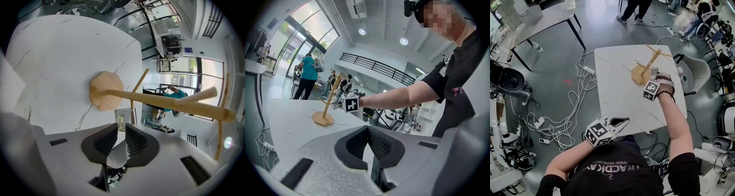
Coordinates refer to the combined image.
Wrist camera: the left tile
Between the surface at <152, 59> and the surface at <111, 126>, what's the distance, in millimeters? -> About 3382mm.
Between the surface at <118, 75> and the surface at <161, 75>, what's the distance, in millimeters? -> About 4191mm.
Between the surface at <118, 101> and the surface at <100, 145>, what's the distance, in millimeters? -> About 213mm.
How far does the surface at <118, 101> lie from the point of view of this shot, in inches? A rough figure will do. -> 11in.
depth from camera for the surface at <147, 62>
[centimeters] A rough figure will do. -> It's about 209cm away.
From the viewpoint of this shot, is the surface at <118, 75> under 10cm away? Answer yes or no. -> No.
